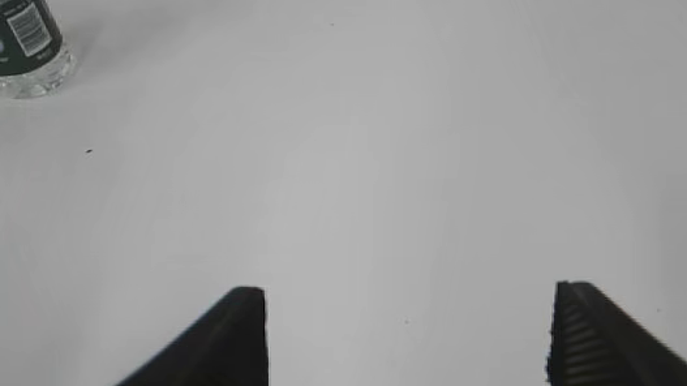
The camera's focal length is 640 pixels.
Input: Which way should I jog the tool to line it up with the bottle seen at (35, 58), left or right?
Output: I'm going with left.
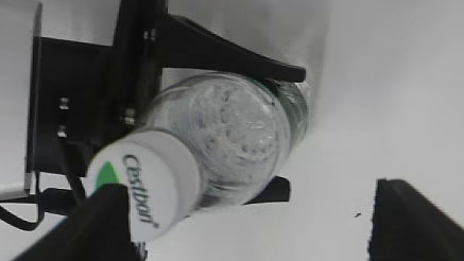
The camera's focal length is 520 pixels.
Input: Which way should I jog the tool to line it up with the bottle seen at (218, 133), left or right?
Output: I'm going with left.
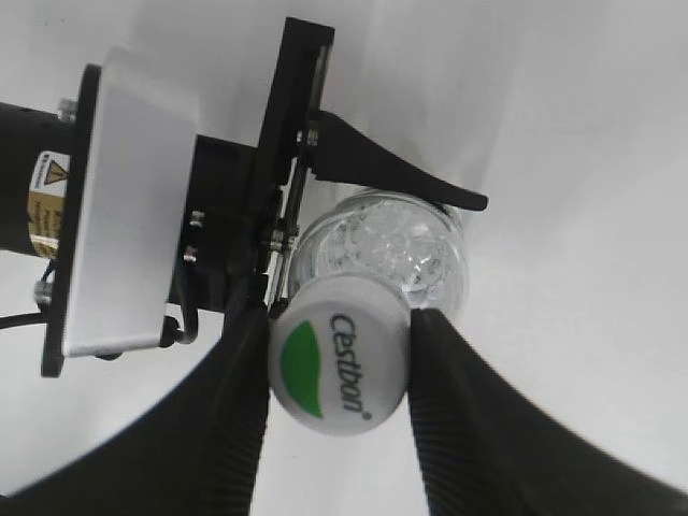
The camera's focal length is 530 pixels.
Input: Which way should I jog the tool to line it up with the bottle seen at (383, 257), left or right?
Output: I'm going with right.
